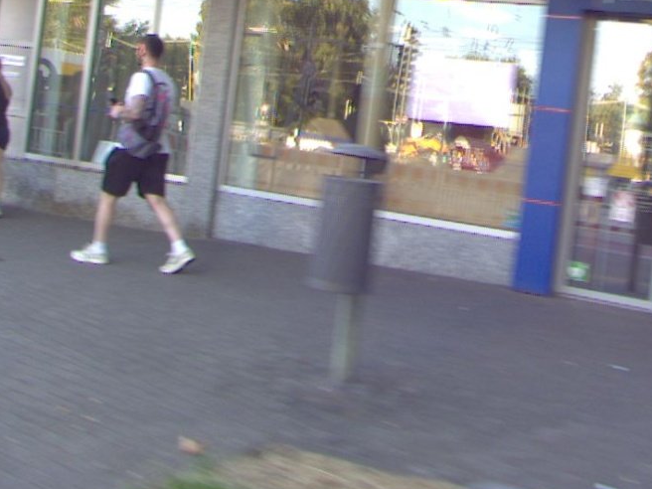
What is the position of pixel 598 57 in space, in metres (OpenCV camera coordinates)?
(2.45, -1.61, 8.49)

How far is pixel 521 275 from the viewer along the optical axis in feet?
27.4

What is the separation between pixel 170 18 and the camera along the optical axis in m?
10.8

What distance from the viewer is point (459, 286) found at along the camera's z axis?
8622mm

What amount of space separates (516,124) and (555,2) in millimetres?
1339

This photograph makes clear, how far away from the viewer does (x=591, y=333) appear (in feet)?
23.4

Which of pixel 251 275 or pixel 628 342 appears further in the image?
pixel 251 275

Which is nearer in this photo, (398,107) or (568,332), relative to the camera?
(568,332)

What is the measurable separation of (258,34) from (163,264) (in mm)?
2918

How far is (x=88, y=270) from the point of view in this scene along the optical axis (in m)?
8.36

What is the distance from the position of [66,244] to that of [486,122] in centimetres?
398

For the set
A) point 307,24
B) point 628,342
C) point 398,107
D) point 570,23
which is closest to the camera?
point 628,342

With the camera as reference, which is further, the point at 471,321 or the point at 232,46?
the point at 232,46

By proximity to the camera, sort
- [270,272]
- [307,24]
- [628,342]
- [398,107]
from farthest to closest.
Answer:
1. [307,24]
2. [398,107]
3. [270,272]
4. [628,342]

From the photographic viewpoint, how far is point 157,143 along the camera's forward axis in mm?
8033

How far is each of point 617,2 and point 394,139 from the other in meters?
3.11

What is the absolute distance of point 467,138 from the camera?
9631 mm

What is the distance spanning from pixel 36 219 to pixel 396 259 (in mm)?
4014

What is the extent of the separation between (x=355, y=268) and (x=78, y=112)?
696 centimetres

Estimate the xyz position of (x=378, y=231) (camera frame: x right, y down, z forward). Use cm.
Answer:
(29, -7, 528)

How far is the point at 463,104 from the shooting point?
899 centimetres

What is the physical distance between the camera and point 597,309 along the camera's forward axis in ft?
26.2

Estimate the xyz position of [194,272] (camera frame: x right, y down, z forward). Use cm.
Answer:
(-107, 21, 841)
